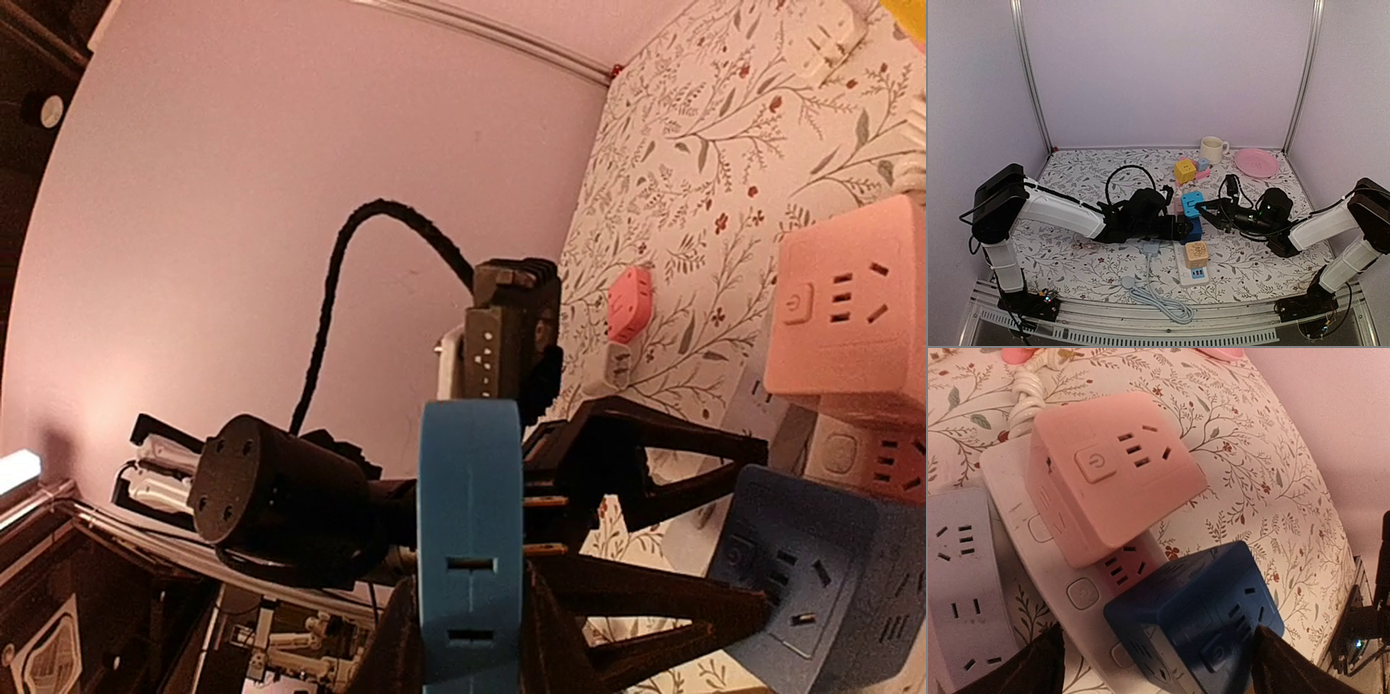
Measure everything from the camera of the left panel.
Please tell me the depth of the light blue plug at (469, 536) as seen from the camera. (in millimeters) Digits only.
70
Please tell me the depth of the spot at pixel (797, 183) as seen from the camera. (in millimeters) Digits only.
256
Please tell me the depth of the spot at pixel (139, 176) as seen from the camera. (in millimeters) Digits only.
675
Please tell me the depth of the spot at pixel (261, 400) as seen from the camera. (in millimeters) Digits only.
745
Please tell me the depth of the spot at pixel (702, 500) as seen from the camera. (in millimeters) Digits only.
197
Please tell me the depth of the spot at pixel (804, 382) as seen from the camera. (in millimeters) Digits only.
127
